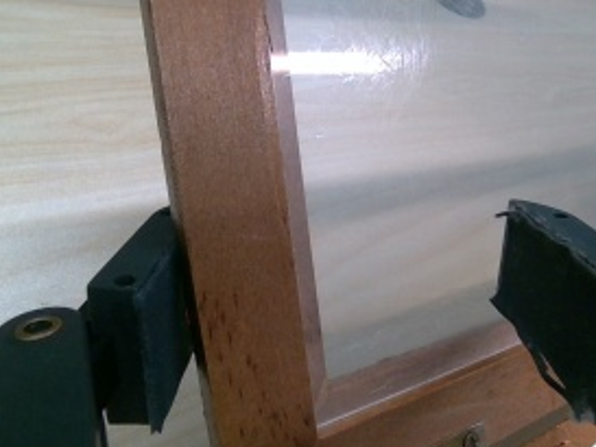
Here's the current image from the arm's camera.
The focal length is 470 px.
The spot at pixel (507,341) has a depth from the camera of 9.7 cm.
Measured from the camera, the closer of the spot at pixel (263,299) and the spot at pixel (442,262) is the spot at pixel (263,299).
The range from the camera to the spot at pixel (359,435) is 7.9 cm.
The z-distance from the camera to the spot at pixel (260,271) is 7.5 cm.
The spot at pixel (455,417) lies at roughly 8.5 cm from the camera.
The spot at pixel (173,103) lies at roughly 7.1 cm from the camera.
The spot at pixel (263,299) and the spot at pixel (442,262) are 13.0 cm apart.
